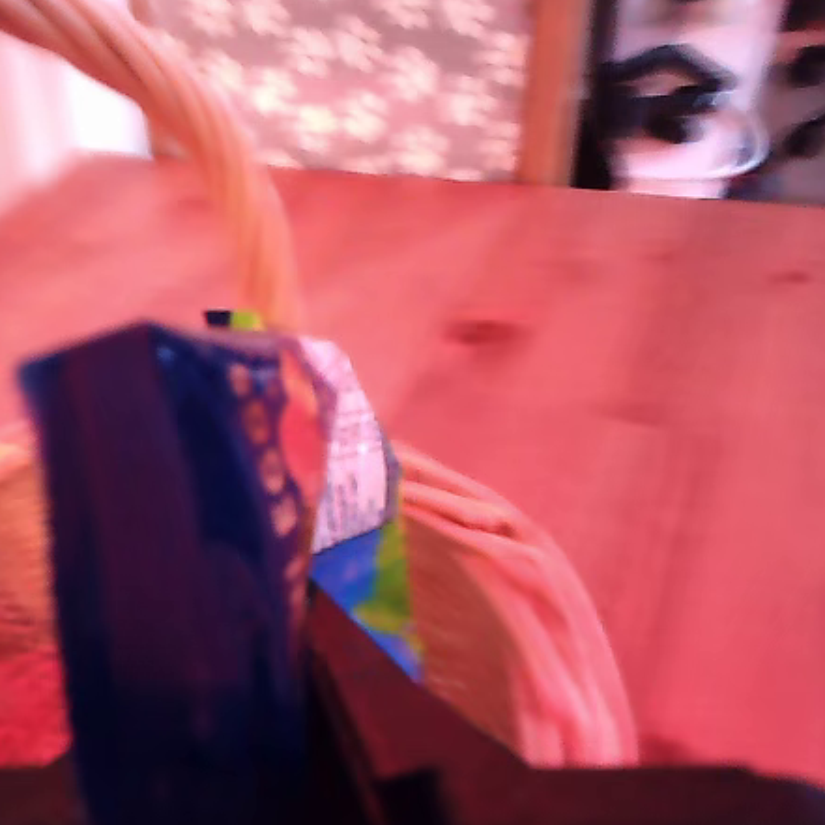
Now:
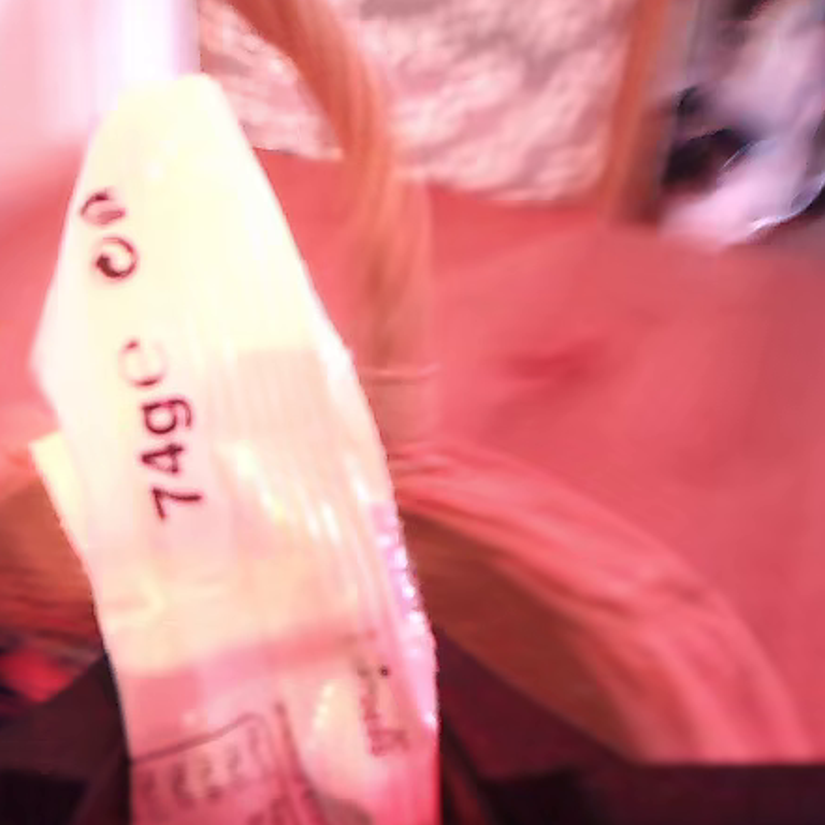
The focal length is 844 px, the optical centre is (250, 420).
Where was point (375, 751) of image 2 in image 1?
moved
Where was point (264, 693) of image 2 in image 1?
moved
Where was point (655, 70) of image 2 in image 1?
[565, 46]
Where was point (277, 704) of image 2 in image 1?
moved
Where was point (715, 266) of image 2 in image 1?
[638, 225]
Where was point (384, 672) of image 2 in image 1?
moved
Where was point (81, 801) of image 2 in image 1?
on the gripper
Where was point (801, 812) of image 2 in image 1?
on the gripper
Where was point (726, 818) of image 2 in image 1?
on the gripper
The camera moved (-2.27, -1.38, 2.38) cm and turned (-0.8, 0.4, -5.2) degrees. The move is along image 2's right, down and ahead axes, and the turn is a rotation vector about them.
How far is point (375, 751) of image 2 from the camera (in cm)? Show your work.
In image 1: it moved, so can't triangulate
Depth ~ 7.5 cm
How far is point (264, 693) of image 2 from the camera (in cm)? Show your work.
In image 1: it moved, so can't triangulate
Depth ~ 7.5 cm
